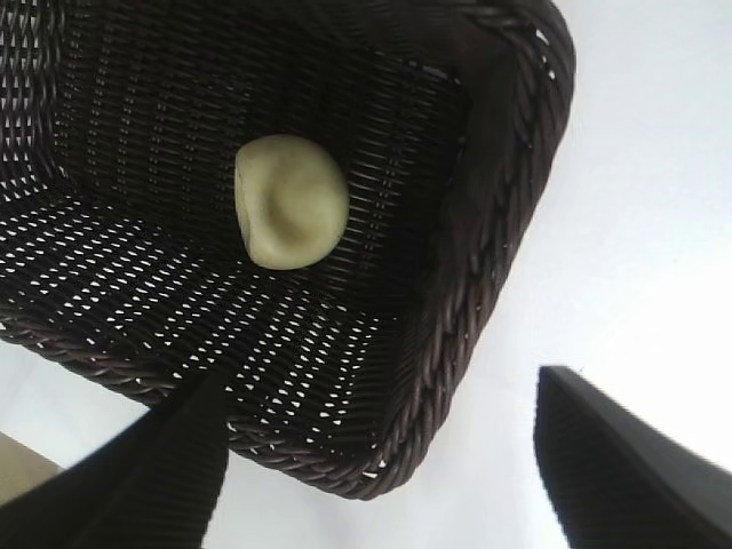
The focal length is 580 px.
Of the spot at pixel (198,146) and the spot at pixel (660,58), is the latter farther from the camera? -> No.
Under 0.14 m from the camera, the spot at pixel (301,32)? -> No.
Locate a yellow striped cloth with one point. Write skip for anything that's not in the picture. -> skip
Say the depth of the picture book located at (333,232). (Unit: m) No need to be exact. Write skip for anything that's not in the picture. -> skip
